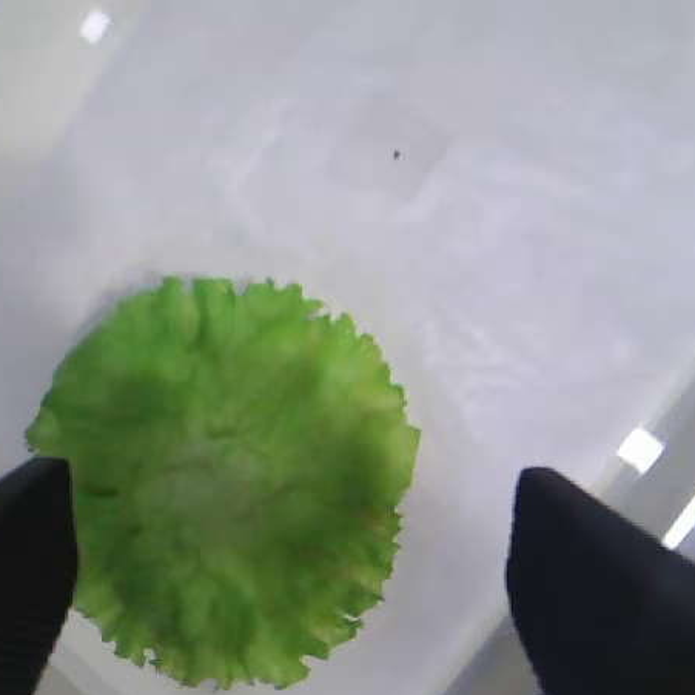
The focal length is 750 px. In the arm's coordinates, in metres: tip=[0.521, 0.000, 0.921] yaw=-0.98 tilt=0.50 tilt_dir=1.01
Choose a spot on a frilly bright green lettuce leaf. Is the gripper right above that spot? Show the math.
Frilly bright green lettuce leaf: pixel (235, 438)
Where the gripper would land: (368, 460)
Gap right in the image ~ -0.039 m
Gap up in the image ~ 0.005 m
Image right, in the arm's axes = (cos(yaw), sin(yaw)) = (cos(-0.98), sin(-0.98)) = (0.557, -0.830)
Image up, in the arm's axes = (-sin(yaw), cos(yaw)) = (0.830, 0.557)
Move = gap right * image right + gap up * image up = -0.039 * (0.557, -0.830) + 0.005 * (0.830, 0.557) = (-0.018, 0.035) m
New position = tip + move = (0.521, 0.000) + (-0.018, 0.035) = (0.503, 0.035) m
Length of the move = sqrt((-0.018)**2 + 0.035**2) = 0.039 m
Lined up (within 0.02 m)? 0.039 >= 0.02, so no
